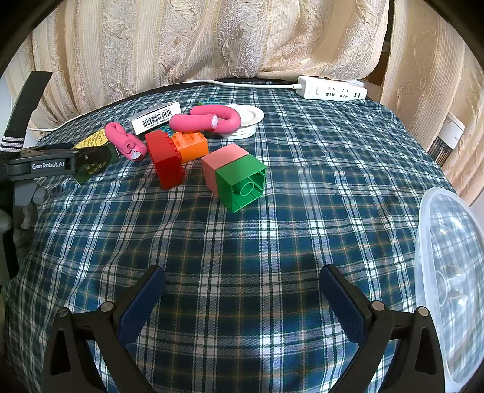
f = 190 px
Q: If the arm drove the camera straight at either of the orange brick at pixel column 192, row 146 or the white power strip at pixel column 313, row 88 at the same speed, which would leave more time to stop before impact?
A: the white power strip
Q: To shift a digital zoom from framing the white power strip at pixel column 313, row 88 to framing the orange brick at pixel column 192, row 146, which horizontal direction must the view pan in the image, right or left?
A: left
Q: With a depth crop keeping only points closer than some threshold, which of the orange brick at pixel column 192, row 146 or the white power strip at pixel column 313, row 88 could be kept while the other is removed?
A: the orange brick
